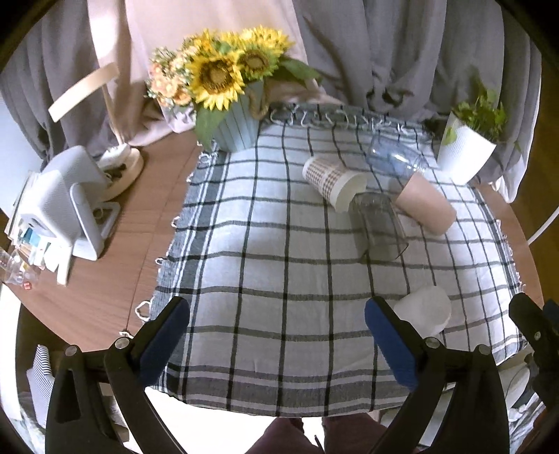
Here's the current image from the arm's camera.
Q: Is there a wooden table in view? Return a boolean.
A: True
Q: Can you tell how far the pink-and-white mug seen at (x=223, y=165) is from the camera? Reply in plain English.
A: This photo doesn't show any pink-and-white mug.
